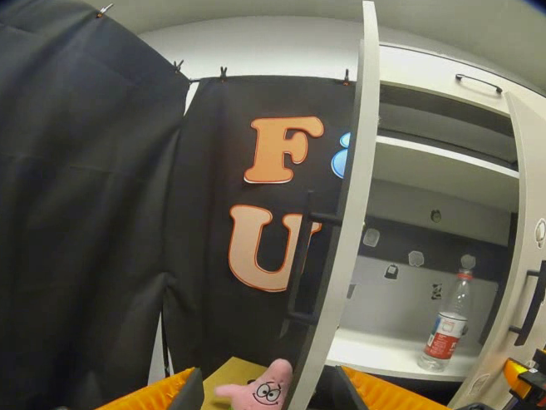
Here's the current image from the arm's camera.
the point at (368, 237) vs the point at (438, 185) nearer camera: the point at (438, 185)
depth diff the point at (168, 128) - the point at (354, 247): 784 mm
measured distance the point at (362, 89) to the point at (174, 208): 845 mm
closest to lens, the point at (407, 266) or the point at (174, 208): the point at (407, 266)
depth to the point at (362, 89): 206 mm
